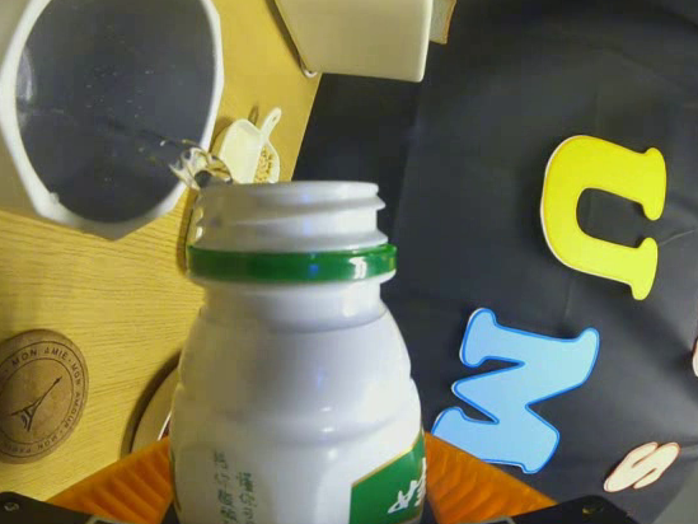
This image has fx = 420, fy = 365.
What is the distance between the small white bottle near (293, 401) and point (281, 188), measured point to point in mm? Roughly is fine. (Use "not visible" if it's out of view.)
44 millimeters
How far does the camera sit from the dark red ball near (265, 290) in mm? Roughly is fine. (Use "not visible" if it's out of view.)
not visible
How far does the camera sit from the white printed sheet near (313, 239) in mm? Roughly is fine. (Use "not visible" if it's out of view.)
not visible
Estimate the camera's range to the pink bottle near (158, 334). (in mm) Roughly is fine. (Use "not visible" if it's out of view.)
not visible
